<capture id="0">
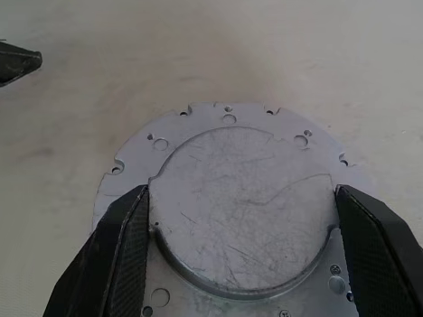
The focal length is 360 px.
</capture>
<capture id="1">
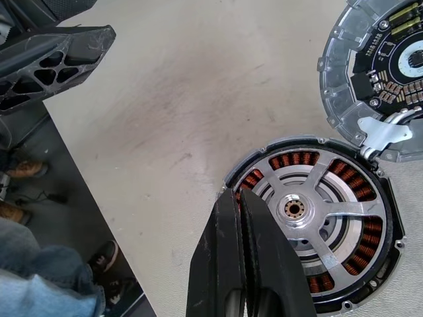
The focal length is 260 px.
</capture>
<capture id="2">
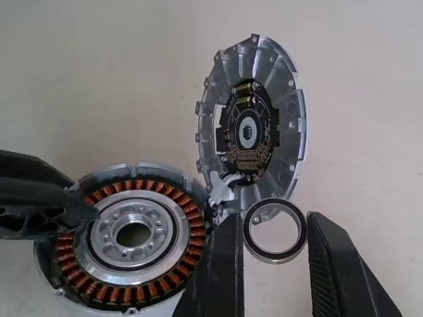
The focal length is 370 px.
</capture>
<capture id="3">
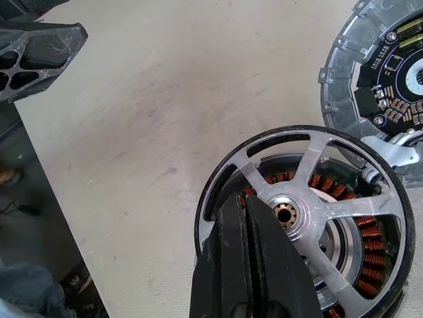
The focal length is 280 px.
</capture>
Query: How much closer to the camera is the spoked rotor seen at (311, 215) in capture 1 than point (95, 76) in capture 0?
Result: 99 mm
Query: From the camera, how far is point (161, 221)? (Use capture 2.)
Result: about 187 mm
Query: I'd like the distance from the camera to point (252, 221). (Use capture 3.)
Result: about 81 mm
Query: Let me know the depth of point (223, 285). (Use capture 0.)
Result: about 92 mm
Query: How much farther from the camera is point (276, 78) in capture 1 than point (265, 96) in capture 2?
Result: 56 mm
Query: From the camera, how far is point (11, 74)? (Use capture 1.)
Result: about 99 mm
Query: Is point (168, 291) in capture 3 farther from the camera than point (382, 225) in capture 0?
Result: yep
